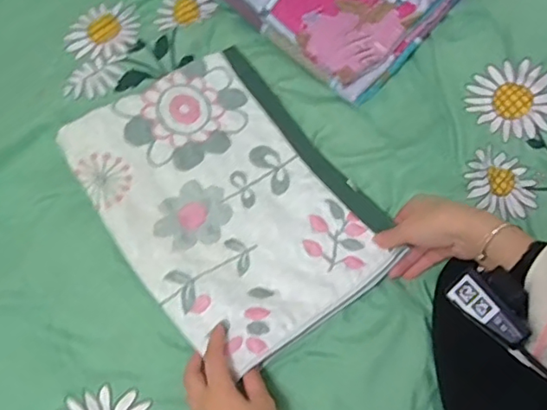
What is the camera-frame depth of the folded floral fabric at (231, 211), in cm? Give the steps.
Opposite edges: (142, 90), (318, 322)
Physical size across the view ≈ 32.3 cm
Size in the image = √((318 − 142)² + (322 − 90)²) = 291 px
Focal length ≈ 570 px
Depth = focal length × physical size ÷ size in the image = 570 × 32.3 ÷ 291 = 63.3 cm
